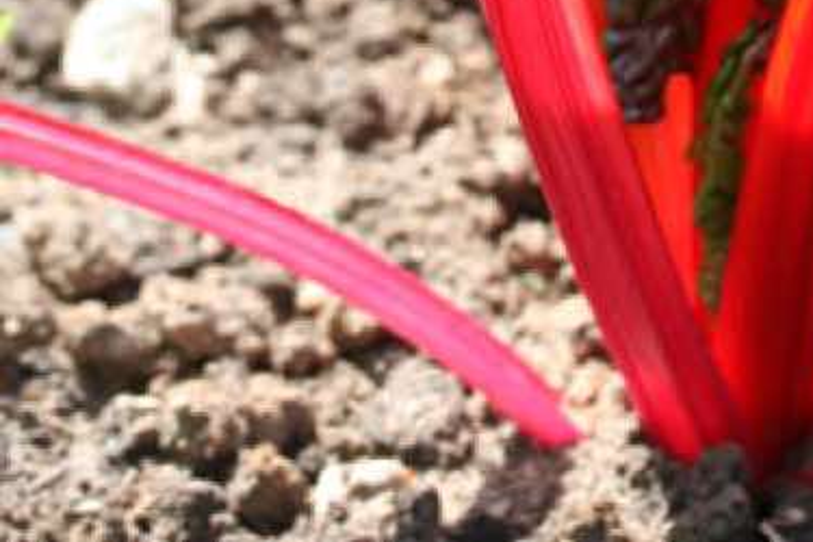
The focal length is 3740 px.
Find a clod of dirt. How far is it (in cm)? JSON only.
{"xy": [417, 413], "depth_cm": 76.4}
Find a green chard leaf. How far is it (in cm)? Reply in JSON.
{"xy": [725, 150], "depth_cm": 72.0}
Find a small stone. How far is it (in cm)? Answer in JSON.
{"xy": [122, 48], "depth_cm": 87.4}
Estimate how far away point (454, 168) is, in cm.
83.7
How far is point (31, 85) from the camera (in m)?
0.873
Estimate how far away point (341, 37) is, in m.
0.885
